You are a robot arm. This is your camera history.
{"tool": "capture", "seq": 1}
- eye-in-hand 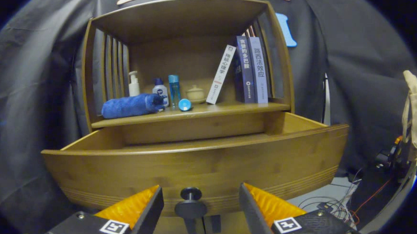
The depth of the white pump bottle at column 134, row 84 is 57.0cm.
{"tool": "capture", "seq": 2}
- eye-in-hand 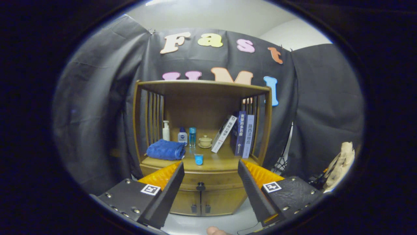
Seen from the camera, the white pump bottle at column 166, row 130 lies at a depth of 61.1cm.
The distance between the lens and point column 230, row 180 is 39.1cm.
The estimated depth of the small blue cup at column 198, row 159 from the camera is 43.2cm.
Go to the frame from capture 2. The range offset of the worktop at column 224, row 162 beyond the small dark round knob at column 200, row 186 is 12.4cm.
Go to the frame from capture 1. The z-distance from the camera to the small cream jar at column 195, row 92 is 58.7cm.
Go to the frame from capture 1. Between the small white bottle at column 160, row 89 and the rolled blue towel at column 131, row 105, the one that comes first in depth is the rolled blue towel.
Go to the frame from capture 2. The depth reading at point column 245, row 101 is 65.0cm.
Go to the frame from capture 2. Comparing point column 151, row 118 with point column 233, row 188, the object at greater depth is point column 151, row 118.
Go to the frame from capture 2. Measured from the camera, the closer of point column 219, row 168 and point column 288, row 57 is point column 219, row 168.
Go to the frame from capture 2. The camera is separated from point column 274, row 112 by 81.3cm.
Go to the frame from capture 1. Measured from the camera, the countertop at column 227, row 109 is 37.9cm away.
